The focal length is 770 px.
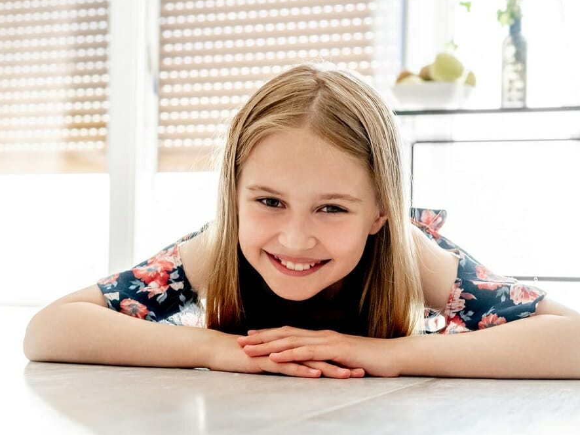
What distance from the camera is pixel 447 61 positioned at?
2249 millimetres

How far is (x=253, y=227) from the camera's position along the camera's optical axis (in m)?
1.01

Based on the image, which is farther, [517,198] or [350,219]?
[517,198]

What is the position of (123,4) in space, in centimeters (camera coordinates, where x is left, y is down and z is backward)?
(63, -80, -288)

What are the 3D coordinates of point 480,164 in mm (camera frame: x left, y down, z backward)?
(-629, -174, -2551)

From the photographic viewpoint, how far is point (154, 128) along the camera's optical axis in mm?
3016

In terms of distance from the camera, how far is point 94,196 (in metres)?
3.04

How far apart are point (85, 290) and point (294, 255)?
1.18 feet

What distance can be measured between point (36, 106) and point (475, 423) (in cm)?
274

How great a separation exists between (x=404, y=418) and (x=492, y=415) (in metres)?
0.10

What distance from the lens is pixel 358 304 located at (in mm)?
1149

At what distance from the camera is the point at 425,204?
243 centimetres

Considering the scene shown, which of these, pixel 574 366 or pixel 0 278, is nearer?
pixel 574 366

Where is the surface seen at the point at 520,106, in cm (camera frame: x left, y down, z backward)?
(-67, -33, -226)

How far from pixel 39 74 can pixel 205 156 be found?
0.78 m

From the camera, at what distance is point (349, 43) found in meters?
2.84

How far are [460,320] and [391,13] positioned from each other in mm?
1822

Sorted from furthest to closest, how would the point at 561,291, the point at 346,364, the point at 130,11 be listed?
the point at 130,11 → the point at 561,291 → the point at 346,364

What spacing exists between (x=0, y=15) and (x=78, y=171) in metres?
0.75

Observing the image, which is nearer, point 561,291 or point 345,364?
point 345,364

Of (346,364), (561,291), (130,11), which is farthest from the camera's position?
(130,11)

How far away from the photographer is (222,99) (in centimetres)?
299

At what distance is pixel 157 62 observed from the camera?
3014mm
